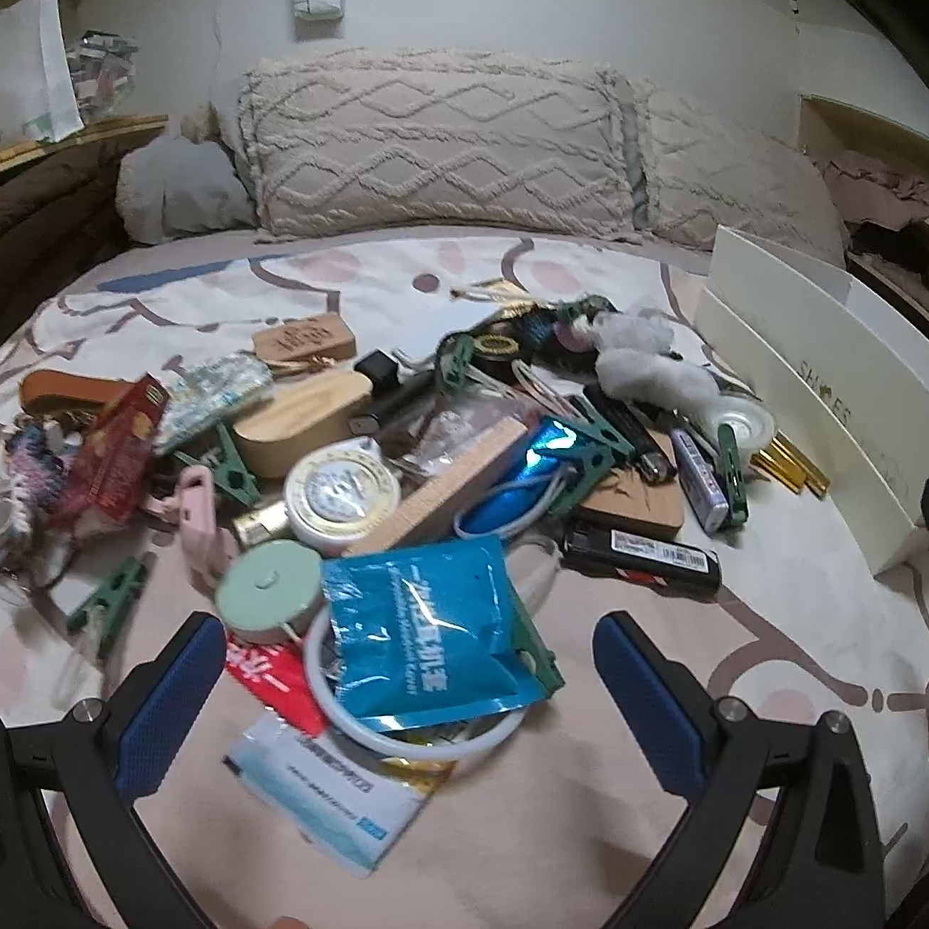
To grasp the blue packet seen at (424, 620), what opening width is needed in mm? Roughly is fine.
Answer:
57 mm
